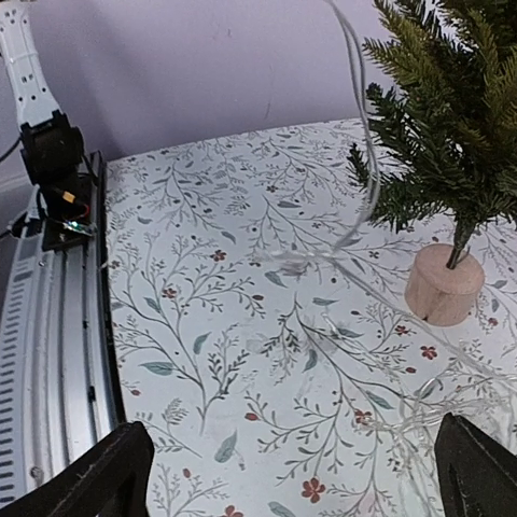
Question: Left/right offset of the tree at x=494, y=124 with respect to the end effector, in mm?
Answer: 127 mm to the right

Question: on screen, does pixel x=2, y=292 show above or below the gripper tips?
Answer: Above

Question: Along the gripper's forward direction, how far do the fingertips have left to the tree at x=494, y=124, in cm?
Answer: Approximately 14.5 cm

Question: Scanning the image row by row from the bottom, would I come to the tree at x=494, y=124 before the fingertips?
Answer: No

